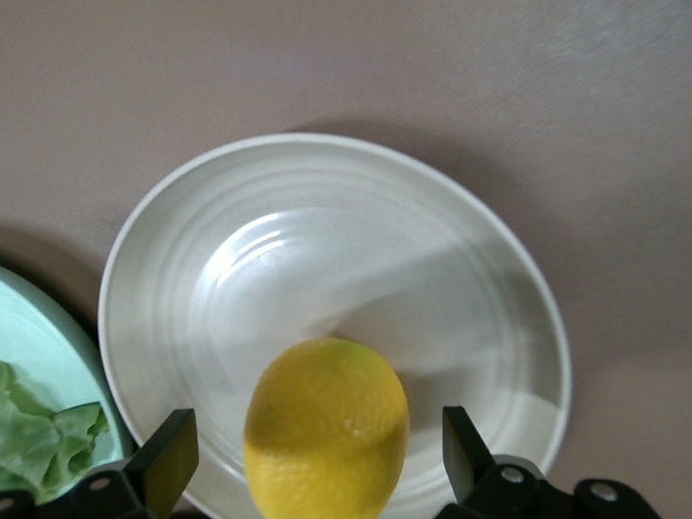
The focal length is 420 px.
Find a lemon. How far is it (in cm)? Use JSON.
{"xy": [325, 427], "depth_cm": 13.8}
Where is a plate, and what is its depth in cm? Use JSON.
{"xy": [323, 243], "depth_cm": 16.3}
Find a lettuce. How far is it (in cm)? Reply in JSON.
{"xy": [38, 443], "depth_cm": 23.0}
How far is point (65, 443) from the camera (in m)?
0.227
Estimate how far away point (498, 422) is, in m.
0.164
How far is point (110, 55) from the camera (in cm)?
17.1
